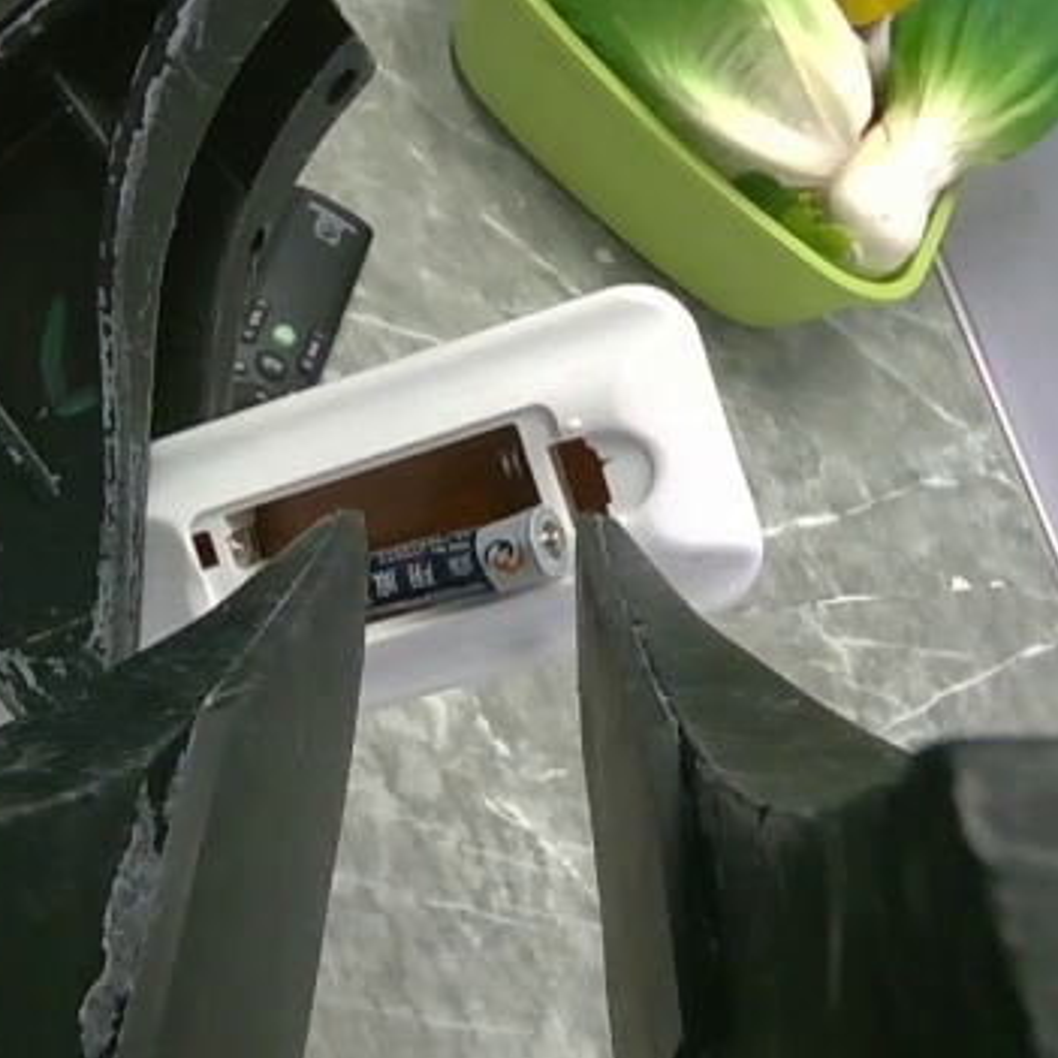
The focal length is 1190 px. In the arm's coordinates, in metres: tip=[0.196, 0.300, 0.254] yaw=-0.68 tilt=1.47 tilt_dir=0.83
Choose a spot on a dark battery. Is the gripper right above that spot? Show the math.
Dark battery: pixel (522, 550)
Going straight down, the gripper lands at: (395, 600)
Error right in the image ≈ 0.012 m
Error up in the image ≈ 0.006 m
Image right, in the arm's axes = (cos(yaw), sin(yaw)) = (cos(-0.68), sin(-0.68)) = (0.778, -0.629)
Image up, in the arm's axes = (-sin(yaw), cos(yaw)) = (0.629, 0.778)
Move = error right × image right + error up × image up = 0.012 × (0.778, -0.629) + 0.006 × (0.629, 0.778) = (0.013, -0.003) m
Goal = tip + move = (0.196, 0.300) + (0.013, -0.003) = (0.209, 0.297) m
Distance to move = √(0.013² + (-0.003)²) = 0.013 m
Lined up (within 0.02 m)? 0.013 < 0.02, so yes
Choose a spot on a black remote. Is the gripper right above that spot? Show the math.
Black remote: pixel (314, 254)
Going straight down, the gripper lands at: (395, 600)
Error right in the image ≈ 0.052 m, after correcting for the viewing angle (in raw pixels, the point is left of the landing spot)
Error up in the image ≈ 0.235 m
Image right, in the arm's axes = (cos(yaw), sin(yaw)) = (cos(-0.68), sin(-0.68)) = (0.778, -0.629)
Image up, in the arm's axes = (-sin(yaw), cos(yaw)) = (0.629, 0.778)
Move = error right × image right + error up × image up = 0.052 × (0.778, -0.629) + 0.235 × (0.629, 0.778) = (0.188, 0.150) m
Goal = tip + move = (0.196, 0.300) + (0.188, 0.150) = (0.384, 0.450) m
Distance to move = √(0.188² + 0.150²) = 0.241 m
Lined up (within 0.02 m)? 0.241 ≥ 0.02, so no
